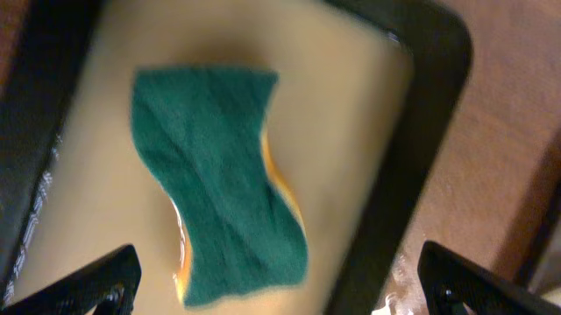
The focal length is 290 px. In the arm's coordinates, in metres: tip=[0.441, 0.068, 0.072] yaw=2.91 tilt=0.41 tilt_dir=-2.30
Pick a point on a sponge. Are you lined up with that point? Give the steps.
Sponge: at (199, 115)
Where the gripper would land: (252, 202)
Offset right in the picture ≈ -0.028 m
Offset up in the picture ≈ 0.051 m
Picture right, in the arm's axes = (cos(yaw), sin(yaw)) = (cos(2.91), sin(2.91)) = (-0.973, 0.230)
Picture up, in the arm's axes = (-sin(yaw), cos(yaw)) = (-0.230, -0.973)
Move = offset right · picture right + offset up · picture up = -0.028 · (-0.973, 0.230) + 0.051 · (-0.230, -0.973) = (0.016, -0.056) m
Goal = tip + move = (0.441, 0.068) + (0.016, -0.056) = (0.457, 0.012) m
Length of the move = √(0.016² + (-0.056)²) = 0.058 m
Lined up (within 0.02 m)? 0.058 ≥ 0.02, so no
